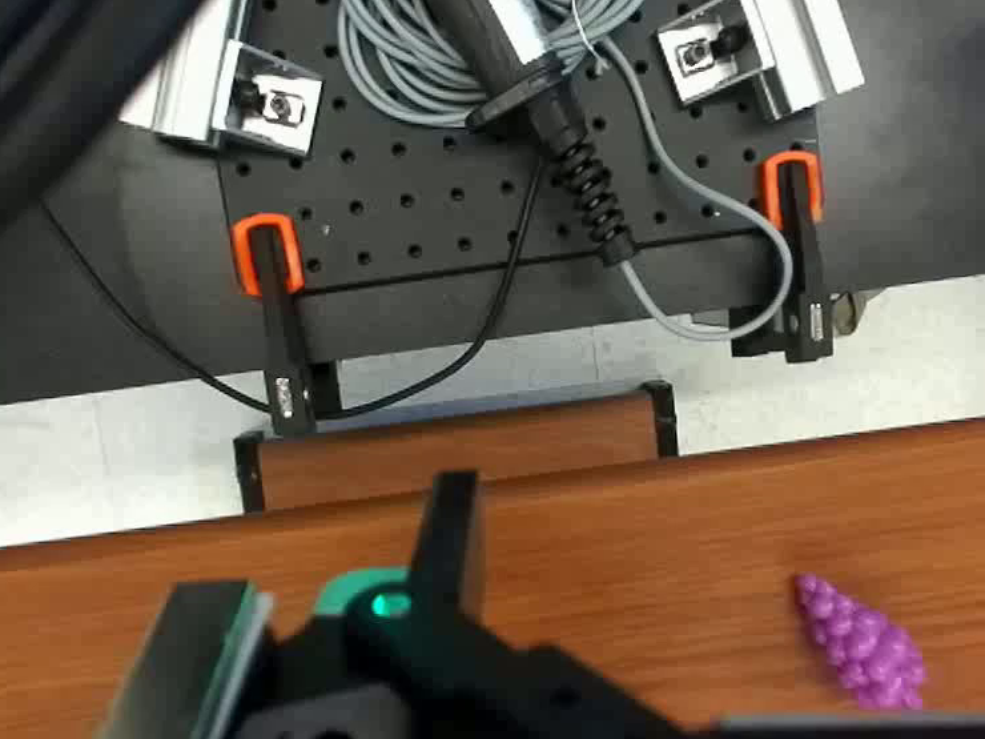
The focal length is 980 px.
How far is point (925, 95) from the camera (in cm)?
52.5
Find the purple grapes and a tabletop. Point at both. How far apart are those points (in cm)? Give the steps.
Purple grapes: at (860, 643), depth ≈ 48.5 cm
Tabletop: at (636, 563), depth ≈ 48.7 cm
Gap across the image ≈ 11.8 cm
Depth gap = 48.7 − 48.5 = 0.2 cm
Distance = √(gap across the image² + depth gap²) = √(11.8² + 0.2²) = 11.8 cm
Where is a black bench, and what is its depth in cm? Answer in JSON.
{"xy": [953, 149], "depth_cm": 53.1}
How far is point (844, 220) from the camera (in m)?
0.53
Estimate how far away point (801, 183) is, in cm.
49.8
